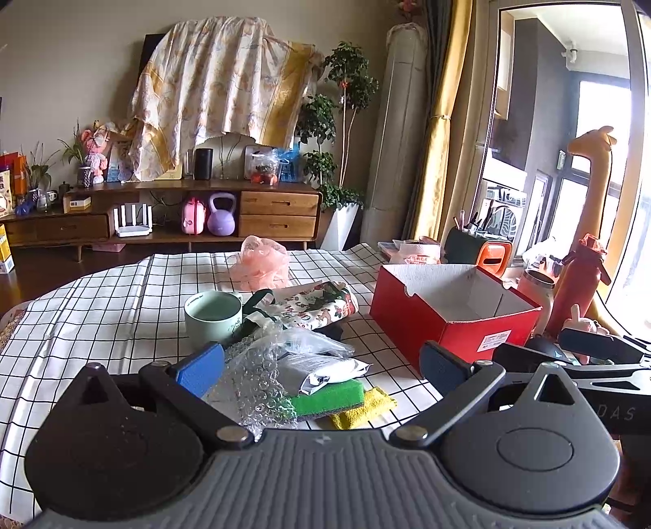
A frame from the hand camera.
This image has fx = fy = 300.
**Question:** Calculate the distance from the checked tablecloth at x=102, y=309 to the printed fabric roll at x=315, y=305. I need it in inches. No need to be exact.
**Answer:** 16 inches.

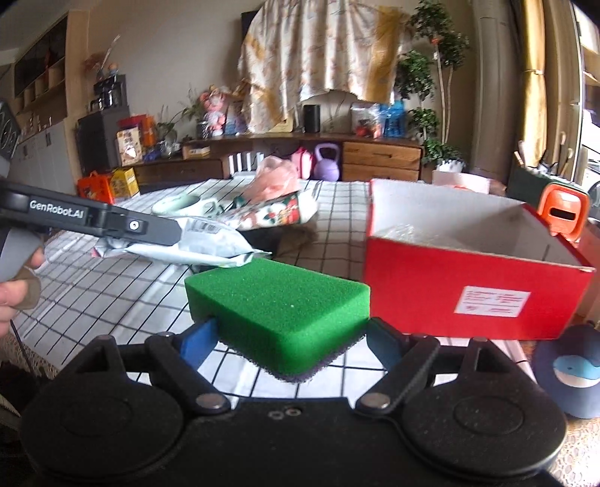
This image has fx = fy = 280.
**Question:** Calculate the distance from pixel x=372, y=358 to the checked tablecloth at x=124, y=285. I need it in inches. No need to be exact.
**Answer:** 13 inches.

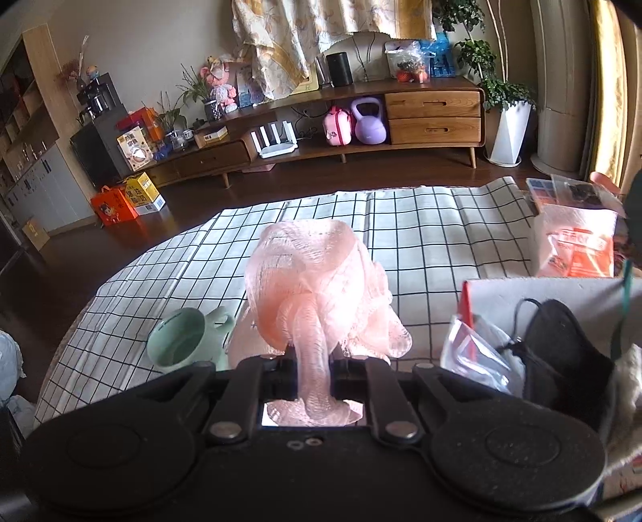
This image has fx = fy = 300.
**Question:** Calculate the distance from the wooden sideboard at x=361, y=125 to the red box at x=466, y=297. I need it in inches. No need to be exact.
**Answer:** 56 inches.

